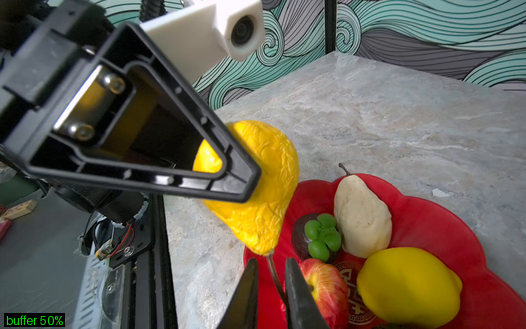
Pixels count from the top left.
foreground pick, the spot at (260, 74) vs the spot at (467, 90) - the spot at (467, 90)
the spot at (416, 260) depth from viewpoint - 6.9 inches
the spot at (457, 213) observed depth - 9.9 inches
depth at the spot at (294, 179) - 3.8 inches
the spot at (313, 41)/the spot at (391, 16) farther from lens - the spot at (313, 41)
